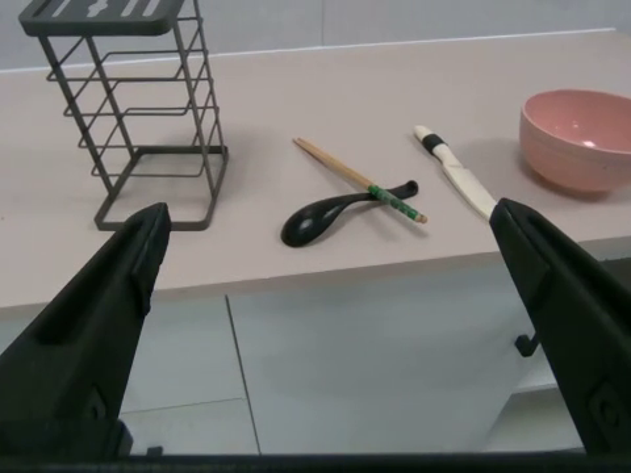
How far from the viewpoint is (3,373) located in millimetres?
70

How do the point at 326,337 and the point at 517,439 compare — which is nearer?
the point at 326,337

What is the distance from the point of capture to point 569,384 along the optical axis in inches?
3.72

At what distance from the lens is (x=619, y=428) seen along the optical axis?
0.257 ft

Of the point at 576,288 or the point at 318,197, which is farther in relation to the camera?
the point at 318,197

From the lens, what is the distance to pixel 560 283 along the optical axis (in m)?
0.098

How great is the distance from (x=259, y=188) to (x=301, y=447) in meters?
0.435

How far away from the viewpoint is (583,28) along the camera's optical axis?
36.54 inches

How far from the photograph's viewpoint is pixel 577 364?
0.092 meters

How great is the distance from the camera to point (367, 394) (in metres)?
0.586

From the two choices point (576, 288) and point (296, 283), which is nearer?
point (576, 288)

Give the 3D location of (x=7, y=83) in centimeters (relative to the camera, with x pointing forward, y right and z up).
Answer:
(74.4, -54.6, 27.1)

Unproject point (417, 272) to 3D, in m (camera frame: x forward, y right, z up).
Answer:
(0.407, 0.096, -0.034)

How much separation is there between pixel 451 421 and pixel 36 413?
0.739 meters

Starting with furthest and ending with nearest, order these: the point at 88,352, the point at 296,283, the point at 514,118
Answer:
the point at 514,118, the point at 296,283, the point at 88,352

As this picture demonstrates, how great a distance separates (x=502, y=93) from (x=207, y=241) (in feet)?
1.765

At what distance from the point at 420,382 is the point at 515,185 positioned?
28.6 cm

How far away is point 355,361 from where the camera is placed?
0.522 m

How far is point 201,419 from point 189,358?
0.150 m

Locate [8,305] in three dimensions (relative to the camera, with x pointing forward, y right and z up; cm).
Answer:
(36.6, -26.9, -6.1)

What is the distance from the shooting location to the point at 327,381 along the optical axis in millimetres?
544

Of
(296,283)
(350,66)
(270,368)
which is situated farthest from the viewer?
(350,66)

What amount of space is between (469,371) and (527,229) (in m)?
0.527
